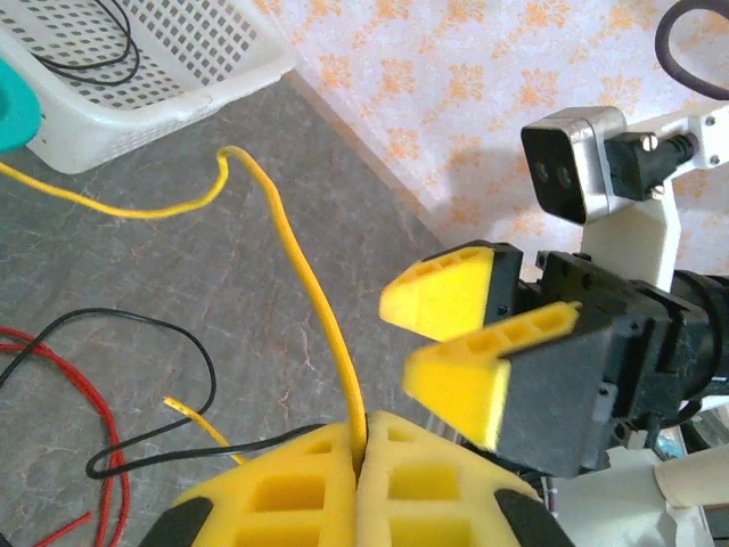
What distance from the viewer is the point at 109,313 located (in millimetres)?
304

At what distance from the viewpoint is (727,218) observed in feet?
1.764

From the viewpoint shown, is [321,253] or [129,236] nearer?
[129,236]

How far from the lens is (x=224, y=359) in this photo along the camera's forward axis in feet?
1.127

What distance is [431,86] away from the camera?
0.617 m

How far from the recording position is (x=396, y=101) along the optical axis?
0.644m

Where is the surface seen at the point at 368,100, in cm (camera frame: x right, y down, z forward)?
(1.4, -25.5, 65.7)

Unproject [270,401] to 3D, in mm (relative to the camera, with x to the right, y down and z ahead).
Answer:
(-69, 100, 350)

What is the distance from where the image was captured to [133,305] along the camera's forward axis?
1.044ft

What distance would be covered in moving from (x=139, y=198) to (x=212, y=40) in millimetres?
192

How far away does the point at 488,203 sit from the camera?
67.7 centimetres

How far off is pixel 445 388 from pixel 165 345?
0.236 m

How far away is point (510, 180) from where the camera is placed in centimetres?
64.8

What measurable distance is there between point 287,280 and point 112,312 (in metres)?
0.161

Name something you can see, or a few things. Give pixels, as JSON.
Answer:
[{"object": "yellow cable", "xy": [313, 290]}]

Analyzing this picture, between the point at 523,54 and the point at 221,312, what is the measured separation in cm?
48.6

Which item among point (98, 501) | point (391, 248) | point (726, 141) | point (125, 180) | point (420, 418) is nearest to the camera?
point (726, 141)

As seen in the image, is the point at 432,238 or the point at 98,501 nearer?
the point at 98,501
